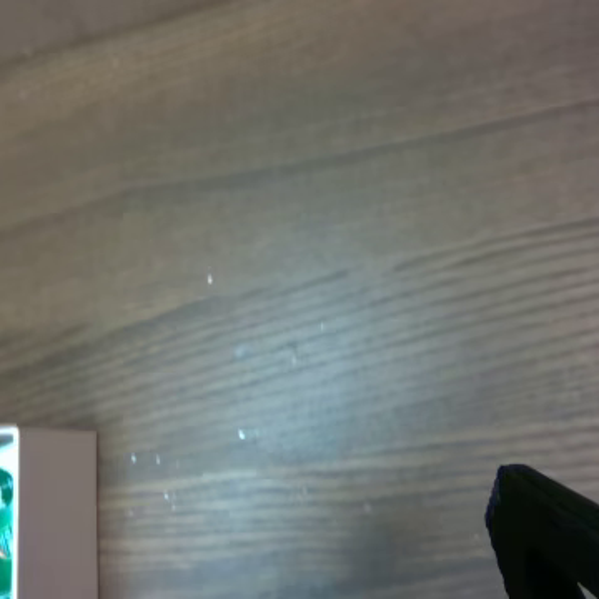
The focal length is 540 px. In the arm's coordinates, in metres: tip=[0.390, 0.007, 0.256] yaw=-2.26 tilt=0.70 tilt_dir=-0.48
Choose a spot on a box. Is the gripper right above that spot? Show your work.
Box: pixel (50, 541)
Spot straight below the gripper: (295, 452)
Gap right in the picture ~ -0.133 m
Gap up in the picture ~ -0.048 m
Picture right, in the arm's axes = (cos(yaw), sin(yaw)) = (cos(-2.26), sin(-2.26)) = (-0.636, -0.772)
Picture up, in the arm's axes = (-sin(yaw), cos(yaw)) = (0.772, -0.636)
Move = gap right * picture right + gap up * picture up = -0.133 * (-0.636, -0.772) + (-0.048) * (0.772, -0.636) = (0.048, 0.133) m
Goal = tip + move = (0.390, 0.007) + (0.048, 0.133) = (0.438, 0.140) m
Length of the move = sqrt(0.048**2 + 0.133**2) = 0.141 m
Lined up (within 0.02 m)? 0.141 >= 0.02, so no
